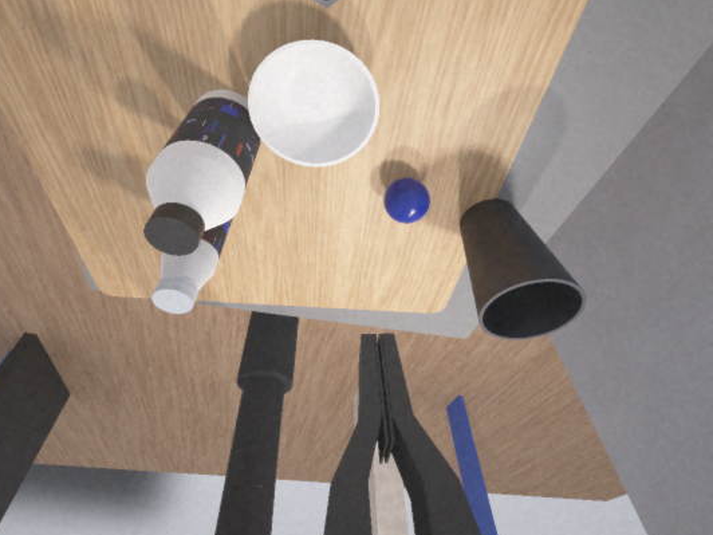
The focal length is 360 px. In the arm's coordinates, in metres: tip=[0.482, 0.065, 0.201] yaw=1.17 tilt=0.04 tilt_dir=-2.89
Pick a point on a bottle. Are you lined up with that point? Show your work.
Bottle: pixel (201, 172)
Spot straight below the gripper: (354, 98)
Gap right in the picture ≈ -0.095 m
Gap up in the picture ≈ -0.003 m
Picture right, in the arm's axes = (cos(yaw), sin(yaw)) = (cos(1.17), sin(1.17)) = (0.390, 0.921)
Picture up, in the arm's axes = (-sin(yaw), cos(yaw)) = (-0.921, 0.390)
Move = gap right × picture right + gap up × picture up = -0.095 × (0.390, 0.921) + (-0.003) × (-0.921, 0.390) = (-0.034, -0.089) m
Target = tip + move = (0.482, 0.065) + (-0.034, -0.089) = (0.448, -0.024) m
Length of the move = √((-0.034)² + (-0.089)²) = 0.095 m
Lined up (within 0.02 m)? 0.095 ≥ 0.02, so no
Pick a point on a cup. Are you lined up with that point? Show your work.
Cup: pixel (509, 266)
Spot straight below the gripper: (354, 98)
Gap right in the picture ≈ 0.122 m
Gap up in the picture ≈ -0.101 m
Picture right, in the arm's axes = (cos(yaw), sin(yaw)) = (cos(1.17), sin(1.17)) = (0.390, 0.921)
Picture up, in the arm's axes = (-sin(yaw), cos(yaw)) = (-0.921, 0.390)
Move = gap right × picture right + gap up × picture up = 0.122 × (0.390, 0.921) + (-0.101) × (-0.921, 0.390) = (0.141, 0.073) m
Target = tip + move = (0.482, 0.065) + (0.141, 0.073) = (0.623, 0.138) m
Length of the move = √(0.141² + 0.073²) = 0.159 m
Lined up (within 0.02 m)? 0.159 ≥ 0.02, so no
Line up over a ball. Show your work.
Ball: pixel (406, 200)
Spot straight below the gripper: (354, 98)
Gap right in the picture ≈ 0.046 m
Gap up in the picture ≈ -0.078 m
Picture right, in the arm's axes = (cos(yaw), sin(yaw)) = (cos(1.17), sin(1.17)) = (0.390, 0.921)
Picture up, in the arm's axes = (-sin(yaw), cos(yaw)) = (-0.921, 0.390)
Move = gap right × picture right + gap up × picture up = 0.046 × (0.390, 0.921) + (-0.078) × (-0.921, 0.390) = (0.090, 0.012) m
Target = tip + move = (0.482, 0.065) + (0.090, 0.012) = (0.572, 0.077) m
Length of the move = √(0.090² + 0.012²) = 0.091 m
Lined up already (within 0.02 m)? 0.091 ≥ 0.02, so no
